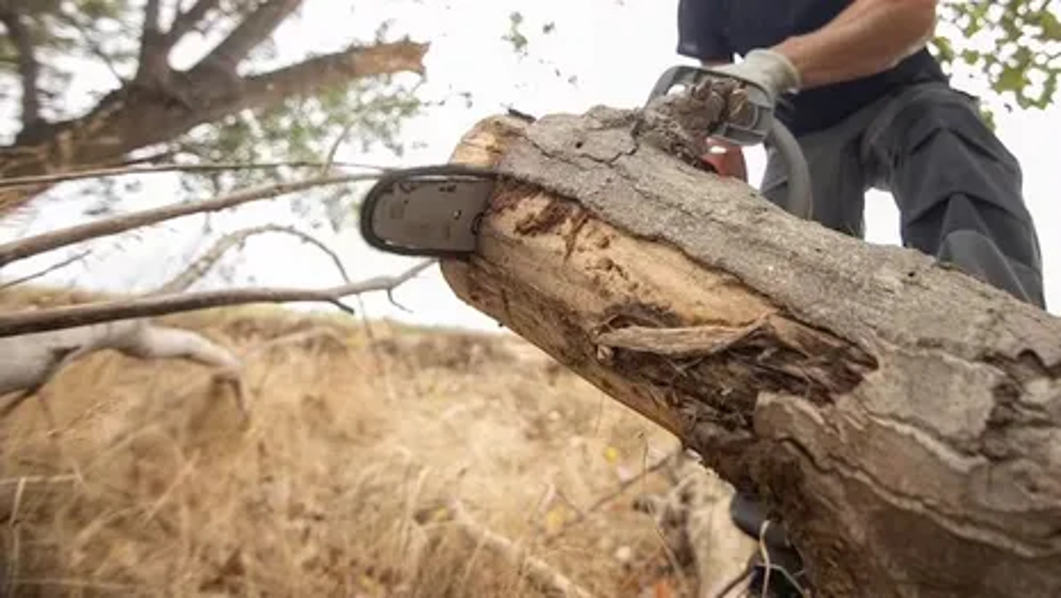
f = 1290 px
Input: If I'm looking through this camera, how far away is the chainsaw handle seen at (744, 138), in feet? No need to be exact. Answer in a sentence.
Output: The distance from the camera to the chainsaw handle seen at (744, 138) comes out to 7 feet.
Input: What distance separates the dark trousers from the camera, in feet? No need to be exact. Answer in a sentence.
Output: The depth of the dark trousers is 7 feet.
